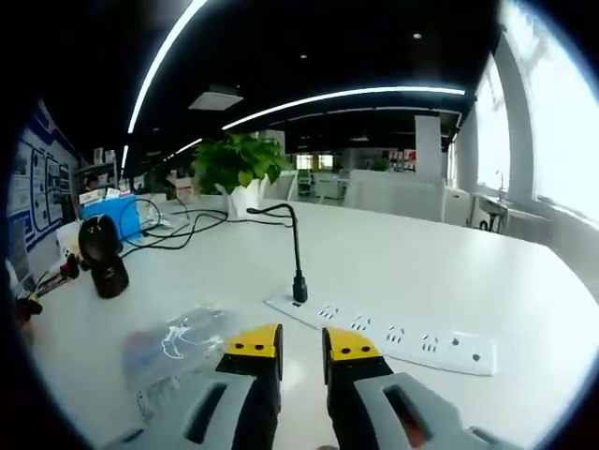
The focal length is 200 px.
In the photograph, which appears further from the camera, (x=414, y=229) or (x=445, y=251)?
(x=414, y=229)

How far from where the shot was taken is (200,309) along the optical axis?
0.714 ft

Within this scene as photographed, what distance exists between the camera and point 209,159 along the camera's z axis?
0.571m

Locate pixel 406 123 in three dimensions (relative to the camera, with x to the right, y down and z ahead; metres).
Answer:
(2.603, -2.964, 4.415)

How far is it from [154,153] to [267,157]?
6.388 metres

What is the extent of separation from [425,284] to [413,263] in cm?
7.2

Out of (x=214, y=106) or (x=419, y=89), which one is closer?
(x=419, y=89)

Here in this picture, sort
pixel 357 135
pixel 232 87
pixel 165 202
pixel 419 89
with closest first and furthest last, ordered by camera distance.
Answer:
pixel 165 202 < pixel 419 89 < pixel 232 87 < pixel 357 135

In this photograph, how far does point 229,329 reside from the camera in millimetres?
181

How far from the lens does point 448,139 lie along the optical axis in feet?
13.857

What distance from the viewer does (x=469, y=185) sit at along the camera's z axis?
10.060 feet

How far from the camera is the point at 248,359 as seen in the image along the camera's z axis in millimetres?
67

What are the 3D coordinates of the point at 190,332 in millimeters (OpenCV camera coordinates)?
(-128, 107, 162)

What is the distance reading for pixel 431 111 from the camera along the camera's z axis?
3.413 metres

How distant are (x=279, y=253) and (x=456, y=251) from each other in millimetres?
396

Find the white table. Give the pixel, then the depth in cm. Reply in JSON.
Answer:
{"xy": [412, 272], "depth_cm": 30.5}

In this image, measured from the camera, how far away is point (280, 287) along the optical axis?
0.915 ft

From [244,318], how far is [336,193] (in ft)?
13.459
